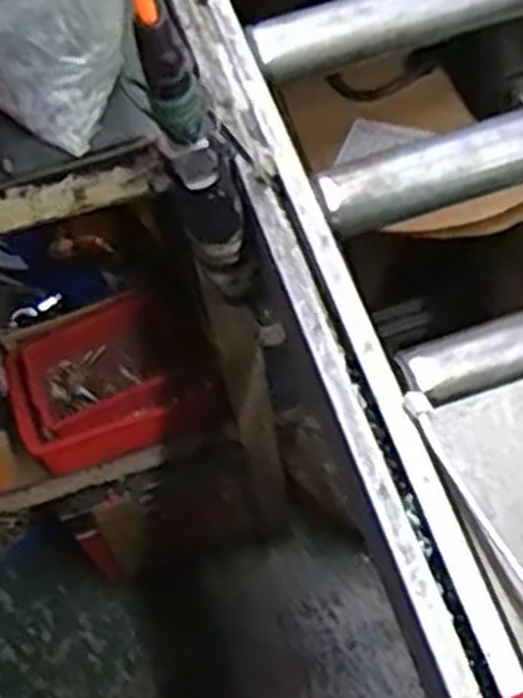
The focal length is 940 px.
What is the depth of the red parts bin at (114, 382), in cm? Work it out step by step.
Edge pixels: (13, 413), (209, 345)
Actual span across the line of sight ~ 21.1 cm
Span in pixels = sqrt((209 - 13)**2 + (413 - 345)**2) = 207 px
Distance from the camera = focal length * actual span / span in pixels = 940 * 21.1 / 207 = 95.8 cm
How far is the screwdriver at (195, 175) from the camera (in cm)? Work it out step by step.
Edge pixels: (151, 23), (238, 301)
Actual span across the line of sight ~ 18.4 cm
Span in pixels = sqrt((238 - 151)**2 + (301 - 23)**2) = 291 px
Distance from the camera = focal length * actual span / span in pixels = 940 * 18.4 / 291 = 59.4 cm
